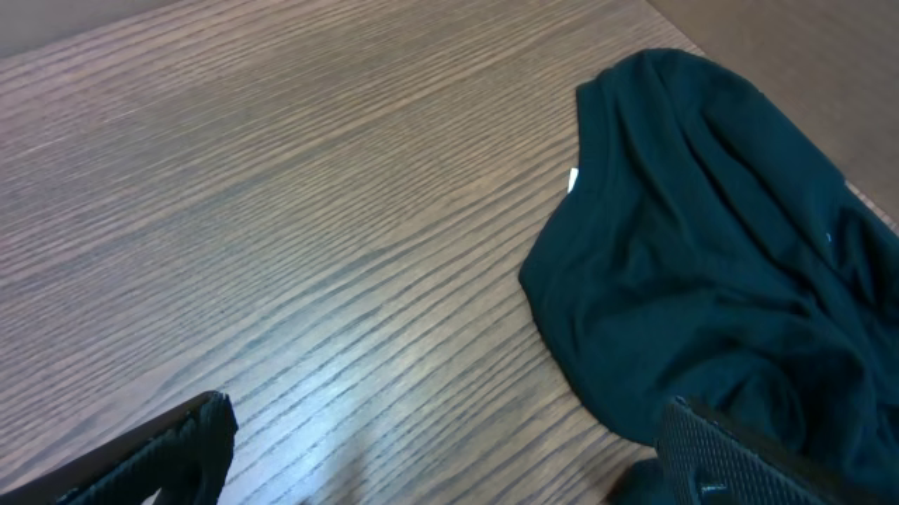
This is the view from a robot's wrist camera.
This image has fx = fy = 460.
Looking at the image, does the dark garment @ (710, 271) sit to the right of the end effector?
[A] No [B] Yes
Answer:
B
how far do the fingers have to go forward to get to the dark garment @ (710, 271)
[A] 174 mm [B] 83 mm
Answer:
A
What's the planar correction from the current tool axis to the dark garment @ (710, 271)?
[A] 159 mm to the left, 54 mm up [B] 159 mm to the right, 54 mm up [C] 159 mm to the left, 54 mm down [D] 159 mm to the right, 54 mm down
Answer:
D
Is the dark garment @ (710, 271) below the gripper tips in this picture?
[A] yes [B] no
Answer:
B
